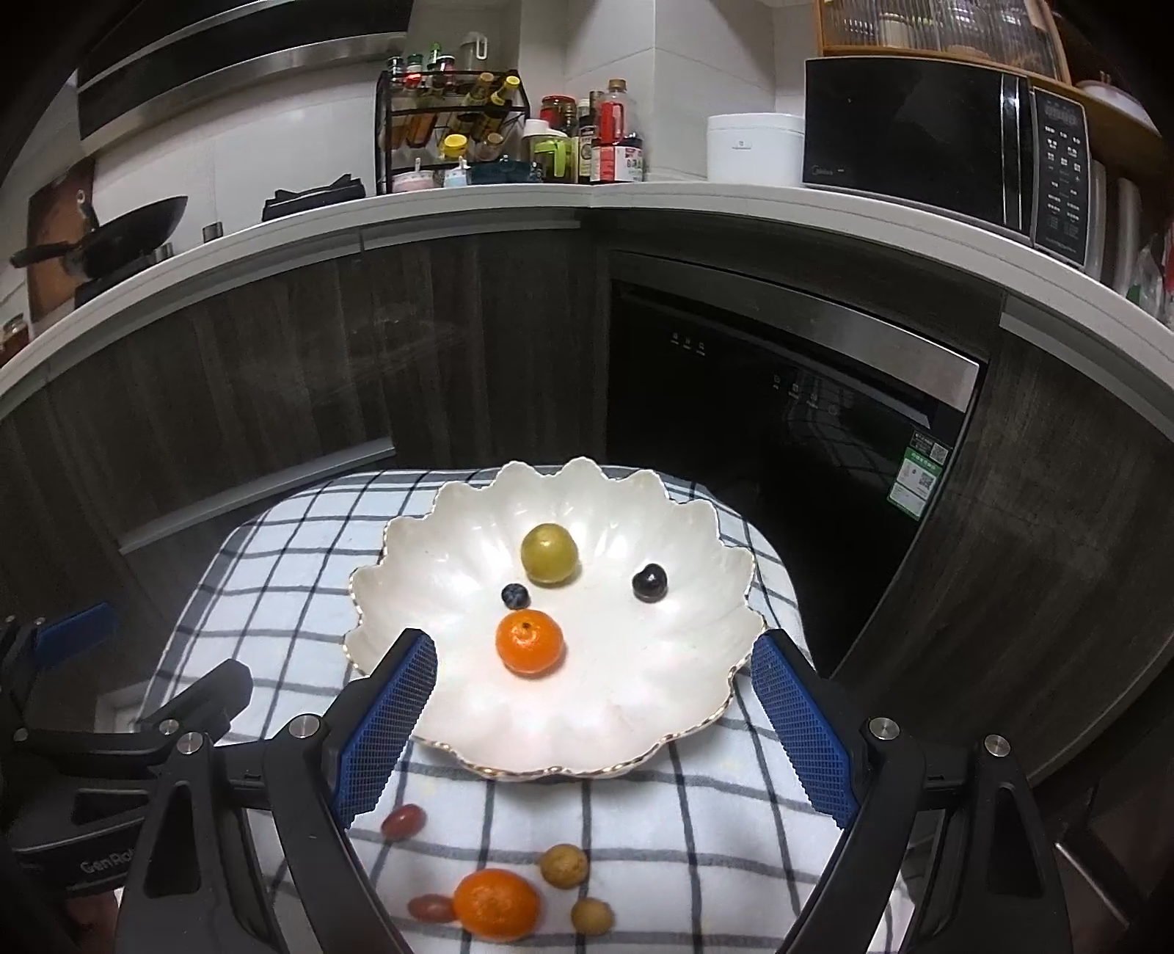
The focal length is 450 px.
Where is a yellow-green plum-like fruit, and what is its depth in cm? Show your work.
Pixel: (549, 555)
Endpoints: (539, 524), (560, 586)
Size in pixels = sqrt((560 - 539)^2 + (586 - 524)^2) = 65 px
True size ≈ 5.4 cm
Distance from the camera = focal length * true size / size in pixels = 450 * 5.4 / 65 = 37.4 cm
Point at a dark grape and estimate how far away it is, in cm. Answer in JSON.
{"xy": [650, 582], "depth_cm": 35.4}
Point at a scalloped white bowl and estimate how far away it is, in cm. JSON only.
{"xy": [456, 705], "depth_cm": 27.8}
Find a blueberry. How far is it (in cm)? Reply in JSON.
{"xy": [516, 596], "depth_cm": 35.1}
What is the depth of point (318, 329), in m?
0.543
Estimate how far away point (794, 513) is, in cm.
55.1
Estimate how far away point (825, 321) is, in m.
0.410
